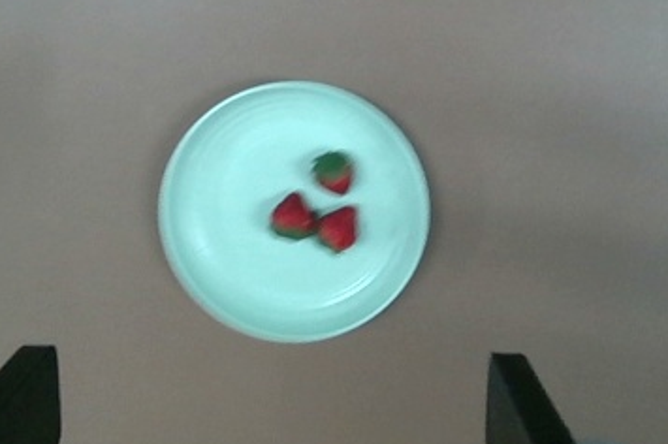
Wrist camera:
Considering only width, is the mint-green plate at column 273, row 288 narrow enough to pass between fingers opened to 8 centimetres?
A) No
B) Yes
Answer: A
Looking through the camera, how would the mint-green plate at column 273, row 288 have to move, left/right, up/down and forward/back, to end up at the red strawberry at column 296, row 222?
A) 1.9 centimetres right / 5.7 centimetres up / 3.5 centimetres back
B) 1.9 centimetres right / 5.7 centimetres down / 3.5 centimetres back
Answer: A
